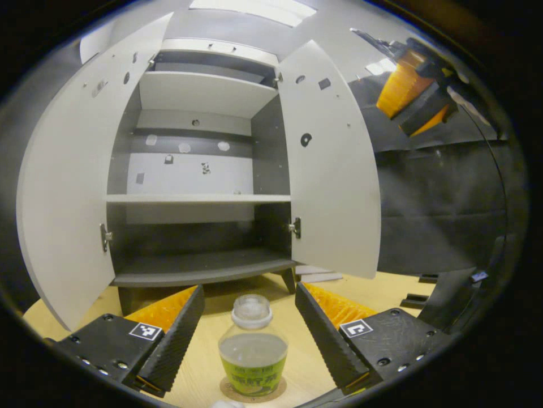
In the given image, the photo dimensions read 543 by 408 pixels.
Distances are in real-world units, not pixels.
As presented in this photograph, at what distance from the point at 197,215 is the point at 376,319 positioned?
1.981 feet

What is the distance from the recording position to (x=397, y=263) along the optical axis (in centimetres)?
89.9

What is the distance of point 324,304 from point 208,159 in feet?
2.127

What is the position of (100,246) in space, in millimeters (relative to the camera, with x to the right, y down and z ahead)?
(-292, 85, 199)

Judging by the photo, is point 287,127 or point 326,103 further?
point 287,127

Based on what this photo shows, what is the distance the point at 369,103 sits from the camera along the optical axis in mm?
1051

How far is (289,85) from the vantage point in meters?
0.464

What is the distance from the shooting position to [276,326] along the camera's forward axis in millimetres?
343

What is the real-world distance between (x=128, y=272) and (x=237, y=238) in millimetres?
419

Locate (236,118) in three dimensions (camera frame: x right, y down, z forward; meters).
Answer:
(-0.145, -0.425, 0.701)

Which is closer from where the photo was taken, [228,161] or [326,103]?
[326,103]

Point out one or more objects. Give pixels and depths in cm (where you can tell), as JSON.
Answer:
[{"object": "round cork coaster", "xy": [279, 391]}, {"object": "clear bottle", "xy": [252, 350]}, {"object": "cabinet", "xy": [198, 170], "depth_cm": 60.6}]

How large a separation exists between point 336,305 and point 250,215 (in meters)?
0.612

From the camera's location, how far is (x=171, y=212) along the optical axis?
53.3 centimetres

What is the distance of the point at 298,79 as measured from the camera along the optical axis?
422mm

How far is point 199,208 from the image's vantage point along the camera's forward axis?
0.589 meters

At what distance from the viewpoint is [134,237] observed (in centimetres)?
45.3

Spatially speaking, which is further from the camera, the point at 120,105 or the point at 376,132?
the point at 376,132
